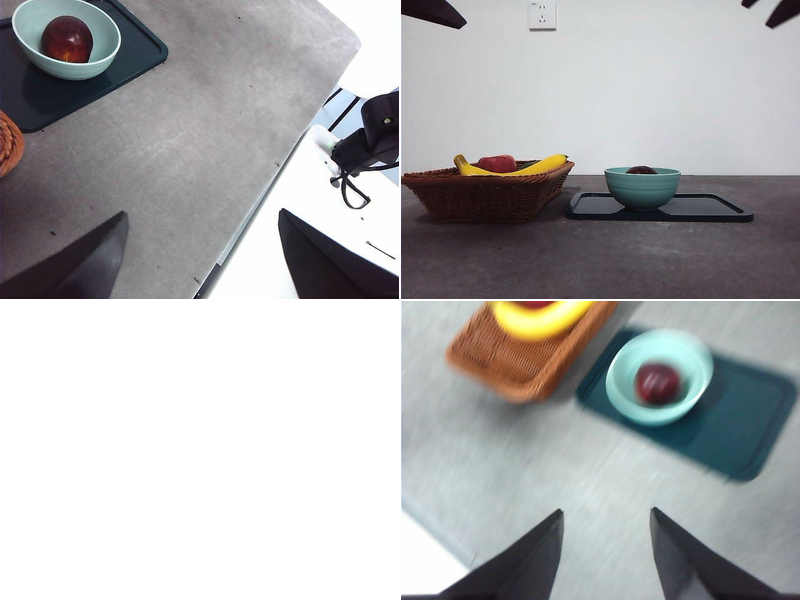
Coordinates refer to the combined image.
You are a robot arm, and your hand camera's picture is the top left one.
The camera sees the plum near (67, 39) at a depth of 34.1 cm.
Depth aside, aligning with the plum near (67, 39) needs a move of 16.5 cm left and 7.6 cm up.
